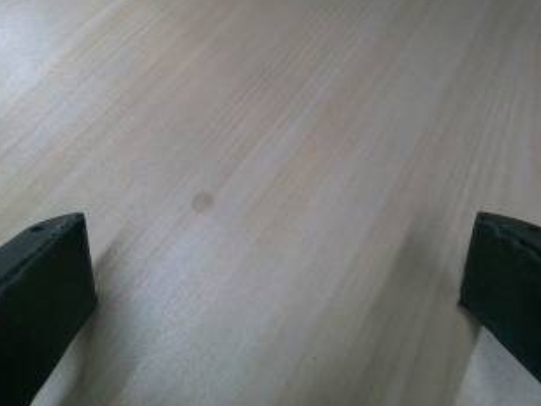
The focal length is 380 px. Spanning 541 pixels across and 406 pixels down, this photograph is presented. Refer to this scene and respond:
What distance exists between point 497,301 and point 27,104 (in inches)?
5.47

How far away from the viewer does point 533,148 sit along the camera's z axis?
12.6 cm

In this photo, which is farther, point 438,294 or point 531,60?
point 531,60

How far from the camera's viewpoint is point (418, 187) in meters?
0.116

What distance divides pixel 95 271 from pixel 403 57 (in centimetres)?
12.5

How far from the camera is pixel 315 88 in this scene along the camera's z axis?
13.0 cm

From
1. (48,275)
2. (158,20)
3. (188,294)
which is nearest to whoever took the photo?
(48,275)

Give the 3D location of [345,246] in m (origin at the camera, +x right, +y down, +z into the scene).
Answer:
(0.020, 0.012, 0.105)

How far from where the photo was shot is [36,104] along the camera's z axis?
0.385 ft

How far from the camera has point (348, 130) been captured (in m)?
0.123

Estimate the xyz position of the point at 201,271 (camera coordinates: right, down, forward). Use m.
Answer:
(-0.018, 0.018, 0.098)

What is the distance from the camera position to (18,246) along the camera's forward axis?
65 mm

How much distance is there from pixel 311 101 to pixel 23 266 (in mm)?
97

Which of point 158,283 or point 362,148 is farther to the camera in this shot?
point 362,148

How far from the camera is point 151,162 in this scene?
11.1cm

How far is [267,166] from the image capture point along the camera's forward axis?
11.4 centimetres

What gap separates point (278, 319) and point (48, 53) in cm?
11.9

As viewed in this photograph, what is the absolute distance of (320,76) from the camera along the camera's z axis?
0.132 m

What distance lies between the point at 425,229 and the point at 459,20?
0.093m

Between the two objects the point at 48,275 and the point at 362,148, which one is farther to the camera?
the point at 362,148

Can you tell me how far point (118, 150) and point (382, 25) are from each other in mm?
108

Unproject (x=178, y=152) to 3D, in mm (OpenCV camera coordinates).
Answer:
(-28, -15, 114)

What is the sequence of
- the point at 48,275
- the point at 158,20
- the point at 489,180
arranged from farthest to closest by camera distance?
the point at 158,20 > the point at 489,180 > the point at 48,275
